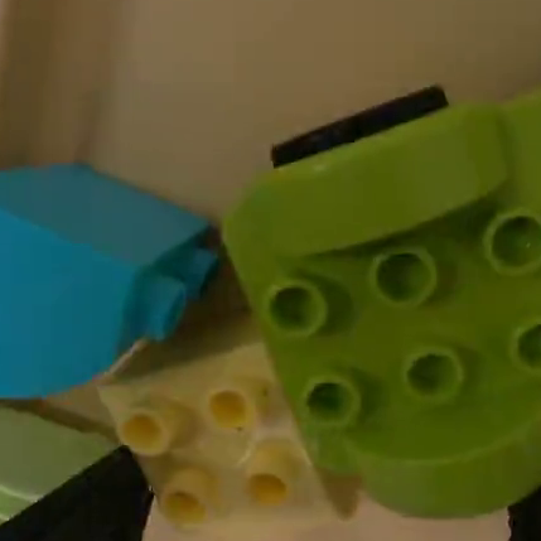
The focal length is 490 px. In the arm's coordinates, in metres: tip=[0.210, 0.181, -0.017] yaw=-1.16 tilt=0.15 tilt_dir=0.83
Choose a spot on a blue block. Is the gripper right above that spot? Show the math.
Blue block: pixel (57, 265)
Where the gripper would land: (327, 467)
Gap right in the picture ≈ -0.035 m
Gap up in the picture ≈ 0.045 m
Picture right, in the arm's axes = (cos(yaw), sin(yaw)) = (cos(-1.16), sin(-1.16)) = (0.399, -0.917)
Picture up, in the arm's axes = (-sin(yaw), cos(yaw)) = (0.917, 0.399)
Move = gap right · picture right + gap up · picture up = -0.035 · (0.399, -0.917) + 0.045 · (0.917, 0.399) = (0.027, 0.050) m
Target = tip + move = (0.210, 0.181) + (0.027, 0.050) = (0.237, 0.231) m
Length of the move = √(0.027² + 0.050²) = 0.057 m
Lined up (within 0.02 m)? 0.057 ≥ 0.02, so no
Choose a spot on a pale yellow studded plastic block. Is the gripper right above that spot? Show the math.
Pale yellow studded plastic block: pixel (208, 428)
Where the gripper would land: (327, 467)
Gap right in the picture ≈ -0.021 m
Gap up in the picture ≈ 0.012 m
Picture right, in the arm's axes = (cos(yaw), sin(yaw)) = (cos(-1.16), sin(-1.16)) = (0.399, -0.917)
Picture up, in the arm's axes = (-sin(yaw), cos(yaw)) = (0.917, 0.399)
Move = gap right · picture right + gap up · picture up = -0.021 · (0.399, -0.917) + 0.012 · (0.917, 0.399) = (0.003, 0.024) m
Target = tip + move = (0.210, 0.181) + (0.003, 0.024) = (0.213, 0.205) m
Length of the move = √(0.003² + 0.024²) = 0.024 m
Lined up (within 0.02 m)? 0.024 ≥ 0.02, so no
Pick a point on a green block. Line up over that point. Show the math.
Green block: pixel (478, 280)
Where the gripper would land: (327, 467)
Gap right in the picture ≈ 0.022 m
Gap up in the picture ≈ 0.042 m
Picture right, in the arm's axes = (cos(yaw), sin(yaw)) = (cos(-1.16), sin(-1.16)) = (0.399, -0.917)
Picture up, in the arm's axes = (-sin(yaw), cos(yaw)) = (0.917, 0.399)
Move = gap right · picture right + gap up · picture up = 0.022 · (0.399, -0.917) + 0.042 · (0.917, 0.399) = (0.047, -0.003) m
Target = tip + move = (0.210, 0.181) + (0.047, -0.003) = (0.257, 0.178) m
Length of the move = √(0.047² + (-0.003)²) = 0.047 m
Lined up before the move (within 0.02 m)? 0.047 ≥ 0.02, so no
